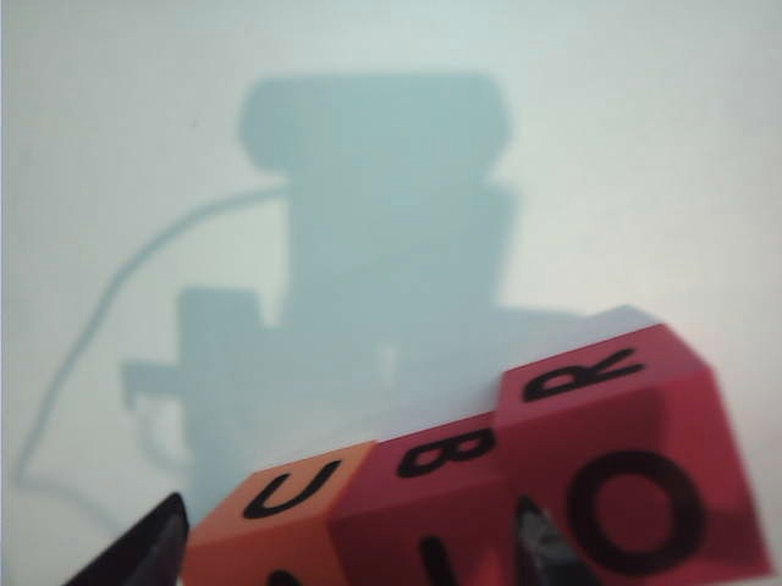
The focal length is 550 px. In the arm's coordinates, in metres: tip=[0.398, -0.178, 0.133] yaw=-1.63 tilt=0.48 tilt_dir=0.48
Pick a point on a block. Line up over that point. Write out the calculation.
Block: at (612, 430)
Spot straight below the gripper: (447, 381)
Error right in the picture ≈ 0.047 m
Error up in the picture ≈ 0.005 m (measured in the arm's xy plane; from this camera angle, the point appears below the landing spot)
Picture right, in the arm's axes = (cos(yaw), sin(yaw)) = (cos(-1.63), sin(-1.63)) = (-0.059, -0.998)
Picture up, in the arm's axes = (-sin(yaw), cos(yaw)) = (0.998, -0.059)
Move = error right × picture right + error up × picture up = 0.047 × (-0.059, -0.998) + 0.005 × (0.998, -0.059) = (0.002, -0.047) m
Goal = tip + move = (0.398, -0.178) + (0.002, -0.047) = (0.400, -0.225) m
Length of the move = √(0.002² + (-0.047)²) = 0.047 m
Lined up before the move (within 0.02 m)? 0.047 ≥ 0.02, so no
